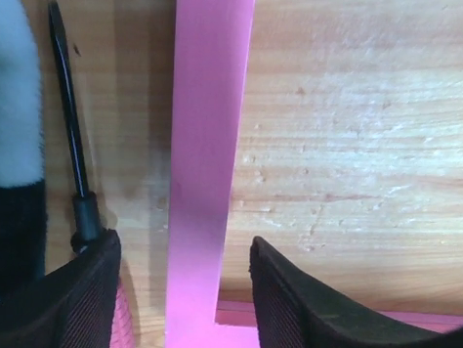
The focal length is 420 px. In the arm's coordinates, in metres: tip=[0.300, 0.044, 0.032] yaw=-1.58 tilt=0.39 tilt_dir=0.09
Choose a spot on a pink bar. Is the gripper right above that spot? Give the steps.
Pink bar: at (208, 326)
Where the gripper would land: (184, 236)
Offset right in the picture ~ 0.010 m
Offset up in the picture ~ -0.047 m
Picture right, in the arm's axes = (cos(yaw), sin(yaw)) = (cos(-1.58), sin(-1.58)) = (-0.009, -1.000)
Picture up, in the arm's axes = (-sin(yaw), cos(yaw)) = (1.000, -0.009)
Move = offset right * picture right + offset up * picture up = 0.010 * (-0.009, -1.000) + (-0.047) * (1.000, -0.009) = (-0.047, -0.010) m
Target = tip + move = (0.300, 0.044) + (-0.047, -0.010) = (0.253, 0.034) m
Distance to move = sqrt((-0.047)**2 + (-0.010)**2) = 0.048 m
Lined up (within 0.02 m)? 0.048 >= 0.02, so no
